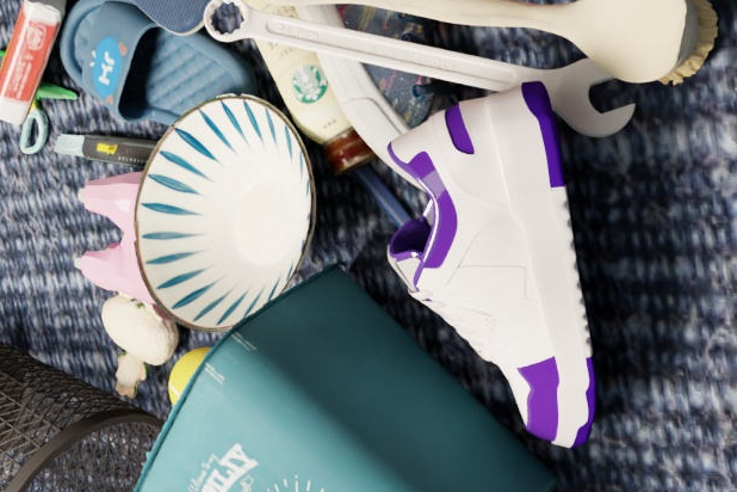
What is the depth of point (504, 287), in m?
0.629
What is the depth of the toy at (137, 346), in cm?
97.8
